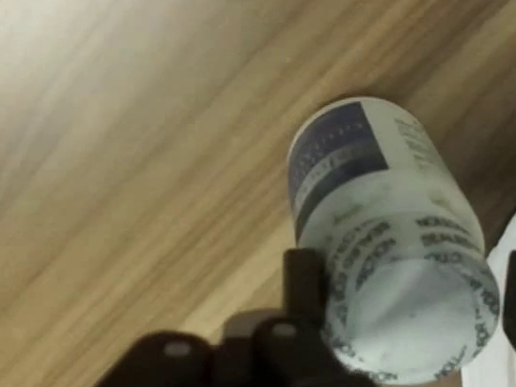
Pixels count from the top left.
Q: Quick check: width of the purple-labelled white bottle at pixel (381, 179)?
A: Probably around 36 millimetres.
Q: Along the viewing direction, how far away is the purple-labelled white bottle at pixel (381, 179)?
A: Somewhere near 166 millimetres.
